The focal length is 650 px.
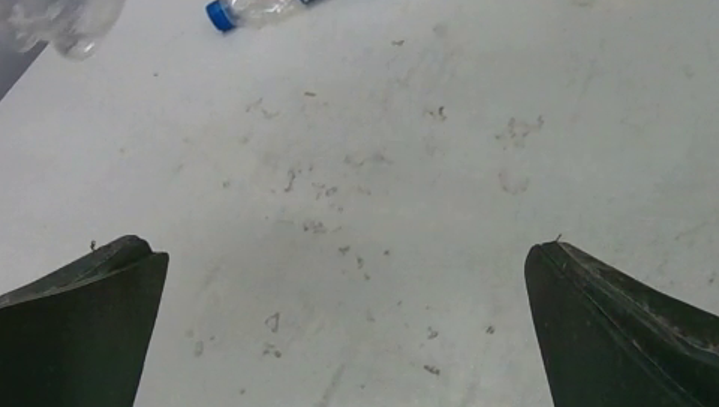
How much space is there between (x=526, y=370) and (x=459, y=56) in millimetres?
272

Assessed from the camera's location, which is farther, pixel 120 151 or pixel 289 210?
pixel 120 151

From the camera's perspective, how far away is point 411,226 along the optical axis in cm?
47.8

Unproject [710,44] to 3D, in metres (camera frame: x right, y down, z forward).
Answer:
(0.262, -0.119, 0.478)

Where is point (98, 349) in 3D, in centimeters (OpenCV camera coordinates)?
(-4.6, 2.6, 11.5)

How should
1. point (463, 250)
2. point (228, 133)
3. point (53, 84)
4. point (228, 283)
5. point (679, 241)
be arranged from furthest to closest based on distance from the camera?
point (53, 84)
point (228, 133)
point (228, 283)
point (463, 250)
point (679, 241)

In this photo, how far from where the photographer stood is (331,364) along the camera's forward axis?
44.1 centimetres

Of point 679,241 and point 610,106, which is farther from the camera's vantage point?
point 610,106

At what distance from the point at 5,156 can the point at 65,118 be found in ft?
0.244

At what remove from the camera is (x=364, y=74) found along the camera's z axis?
573 mm

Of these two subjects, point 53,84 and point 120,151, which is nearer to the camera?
point 120,151

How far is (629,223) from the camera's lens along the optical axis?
0.427m

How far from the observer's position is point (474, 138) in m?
0.501

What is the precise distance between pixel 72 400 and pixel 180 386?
0.384 meters

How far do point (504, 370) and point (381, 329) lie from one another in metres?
0.085

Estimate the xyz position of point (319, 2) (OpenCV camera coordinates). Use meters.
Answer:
(-0.040, -0.204, 0.648)

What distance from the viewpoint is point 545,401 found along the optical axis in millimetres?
386

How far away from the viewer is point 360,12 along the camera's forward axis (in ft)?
2.030

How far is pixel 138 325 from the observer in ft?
0.452

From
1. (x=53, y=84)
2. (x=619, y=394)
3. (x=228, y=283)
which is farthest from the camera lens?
(x=53, y=84)

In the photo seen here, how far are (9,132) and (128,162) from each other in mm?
186

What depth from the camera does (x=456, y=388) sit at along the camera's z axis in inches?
16.01

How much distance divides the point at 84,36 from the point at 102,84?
0.415 m
